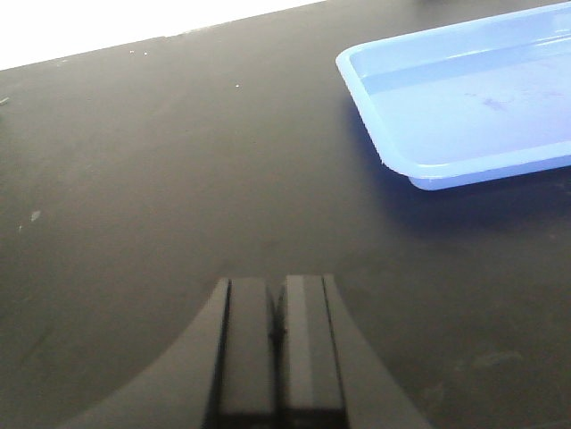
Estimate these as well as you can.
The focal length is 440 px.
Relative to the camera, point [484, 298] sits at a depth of 242mm.
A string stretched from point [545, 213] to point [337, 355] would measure 256mm.
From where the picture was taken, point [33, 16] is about 741mm away.
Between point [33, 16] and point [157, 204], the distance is 574mm.
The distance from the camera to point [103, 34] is 767mm.
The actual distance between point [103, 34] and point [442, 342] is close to 755mm.
